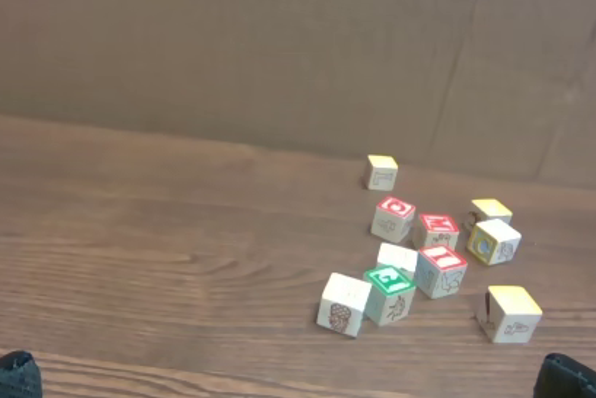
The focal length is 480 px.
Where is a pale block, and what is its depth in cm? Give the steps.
Location: (507, 315)
Endpoints: (477, 314), (541, 314)
Apparent size = 541 - 477 = 64 px
True size: about 4.5 cm
Depth = focal length * true size / apparent size = 480 * 4.5 / 64 = 33.8 cm
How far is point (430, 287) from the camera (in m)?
0.384
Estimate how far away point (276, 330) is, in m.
0.338
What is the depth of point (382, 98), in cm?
58.7
